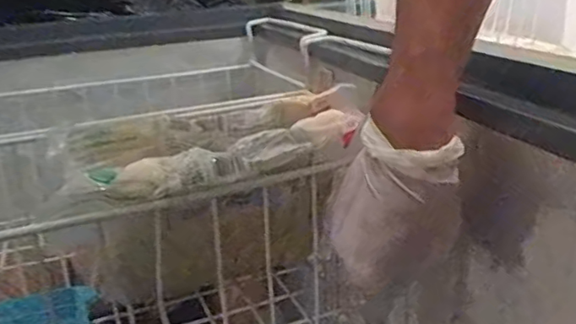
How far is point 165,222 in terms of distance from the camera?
1.254ft

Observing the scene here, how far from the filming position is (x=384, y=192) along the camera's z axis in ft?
1.12

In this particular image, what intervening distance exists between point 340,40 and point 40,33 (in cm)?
39.8

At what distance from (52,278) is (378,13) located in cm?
106.4

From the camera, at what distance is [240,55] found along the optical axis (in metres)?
0.76

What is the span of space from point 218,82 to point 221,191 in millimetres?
409

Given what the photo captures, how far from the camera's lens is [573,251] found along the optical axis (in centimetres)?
29.0

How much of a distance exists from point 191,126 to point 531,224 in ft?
0.73

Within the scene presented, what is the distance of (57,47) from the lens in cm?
71.2

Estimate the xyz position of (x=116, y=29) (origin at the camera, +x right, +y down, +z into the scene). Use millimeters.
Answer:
(-219, -169, 747)

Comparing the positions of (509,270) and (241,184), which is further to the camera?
(241,184)

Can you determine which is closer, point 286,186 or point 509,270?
point 509,270

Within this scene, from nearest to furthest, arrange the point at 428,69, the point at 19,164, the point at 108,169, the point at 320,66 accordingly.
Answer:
the point at 428,69, the point at 108,169, the point at 320,66, the point at 19,164

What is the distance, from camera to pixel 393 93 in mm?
330

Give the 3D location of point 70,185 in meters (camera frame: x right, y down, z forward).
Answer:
(-0.129, 0.014, 0.345)

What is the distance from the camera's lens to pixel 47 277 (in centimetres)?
61.5

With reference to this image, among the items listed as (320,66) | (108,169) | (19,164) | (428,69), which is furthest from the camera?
(19,164)

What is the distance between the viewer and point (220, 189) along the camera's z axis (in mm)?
374

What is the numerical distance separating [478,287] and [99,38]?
549 millimetres

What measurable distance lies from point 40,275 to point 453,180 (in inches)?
18.46

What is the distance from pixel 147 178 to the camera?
357 millimetres

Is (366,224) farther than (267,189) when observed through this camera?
No

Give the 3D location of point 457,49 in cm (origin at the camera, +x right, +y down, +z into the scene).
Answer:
(9.7, -6.5, 33.4)
